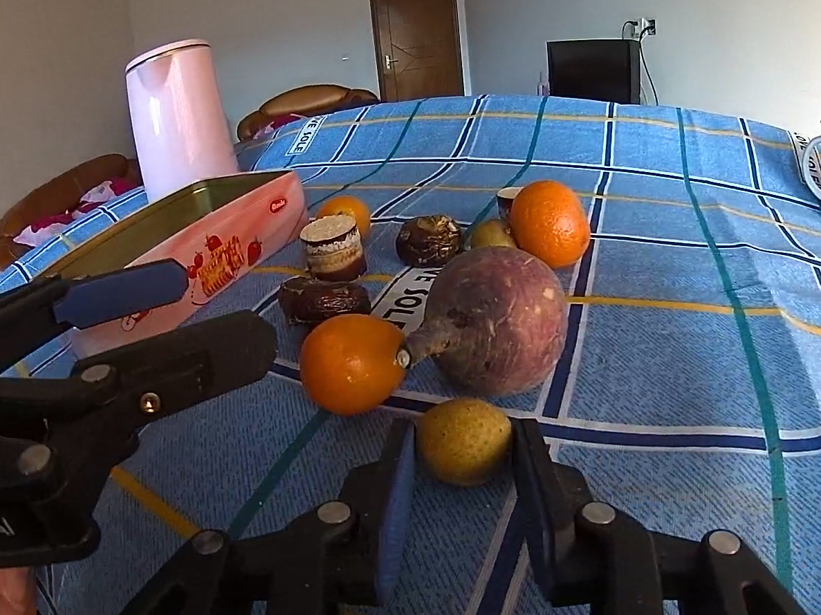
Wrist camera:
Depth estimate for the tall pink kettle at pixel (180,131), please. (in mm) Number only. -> 391
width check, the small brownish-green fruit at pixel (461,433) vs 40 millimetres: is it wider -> no
